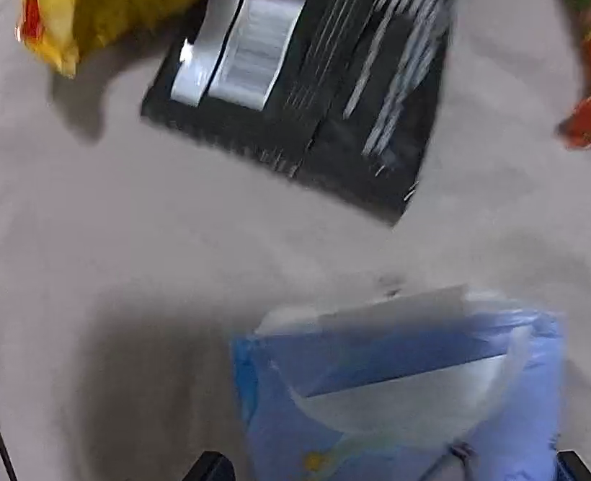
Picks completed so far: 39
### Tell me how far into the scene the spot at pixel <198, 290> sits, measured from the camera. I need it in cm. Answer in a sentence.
From the lens, the spot at pixel <198, 290> is about 11.1 centimetres away.

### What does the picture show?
A close, slightly blurry view of a blue and white packet near dark gripper tips, with a black packet and other colourful items on a pale surface.

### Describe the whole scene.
Several packets lie on a pale, slightly wrinkled surface. A blue and white one is at the bottom, with a dark one printed with a barcode above it. Parts of a yellow item and a reddish item show at the upper edges, and dark gripper tips appear at the bottom.

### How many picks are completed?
39 picks

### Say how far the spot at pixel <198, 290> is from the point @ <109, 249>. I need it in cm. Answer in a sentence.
The straight-line distance between the spot at pixel <198, 290> and the point @ <109, 249> is 3.0 centimetres.

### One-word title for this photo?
Packets

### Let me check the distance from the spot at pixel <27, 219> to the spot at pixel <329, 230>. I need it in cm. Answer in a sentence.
The straight-line distance between the spot at pixel <27, 219> and the spot at pixel <329, 230> is 9.7 centimetres.

